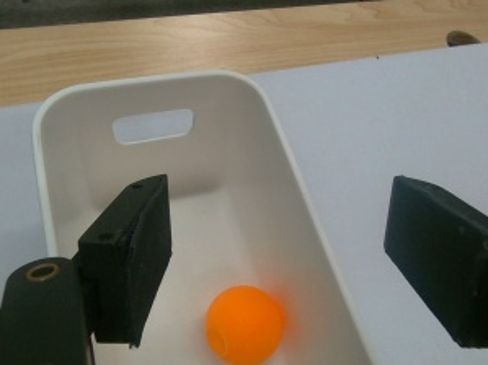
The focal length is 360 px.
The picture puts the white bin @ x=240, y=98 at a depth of 0.17 m.
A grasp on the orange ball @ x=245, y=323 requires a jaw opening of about 0.04 m.
